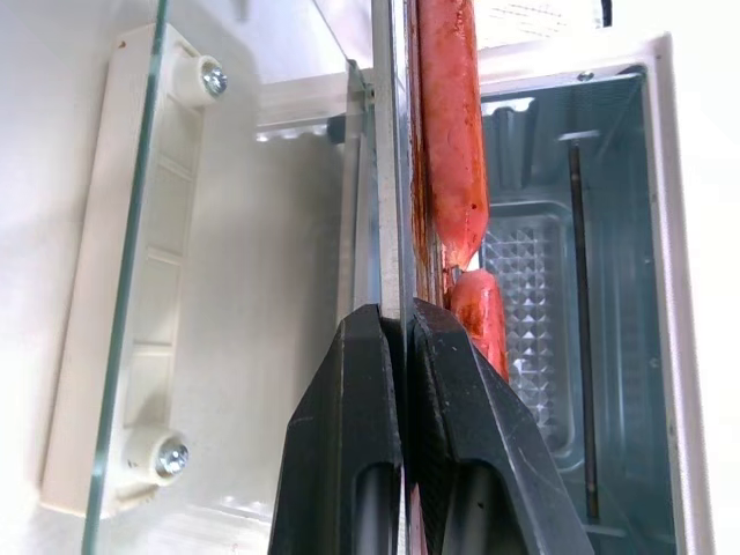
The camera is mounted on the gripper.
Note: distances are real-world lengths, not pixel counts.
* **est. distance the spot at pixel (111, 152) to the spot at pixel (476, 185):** 112 millimeters
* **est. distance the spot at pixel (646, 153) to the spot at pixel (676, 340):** 89 millimeters
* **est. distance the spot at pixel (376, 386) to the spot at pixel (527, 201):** 350 millimeters
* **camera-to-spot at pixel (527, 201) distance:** 378 millimeters
